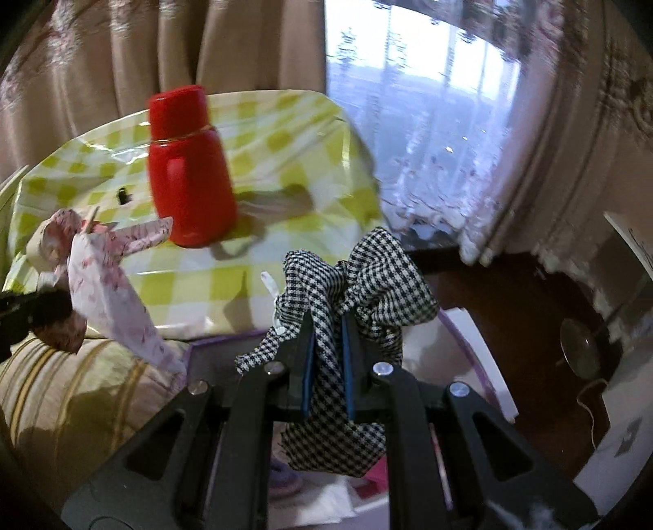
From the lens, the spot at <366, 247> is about 123 mm away.
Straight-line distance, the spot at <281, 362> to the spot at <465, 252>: 1229 mm.
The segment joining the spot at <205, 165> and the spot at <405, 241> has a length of 1082 mm.
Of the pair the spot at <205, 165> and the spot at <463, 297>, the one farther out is the spot at <463, 297>.
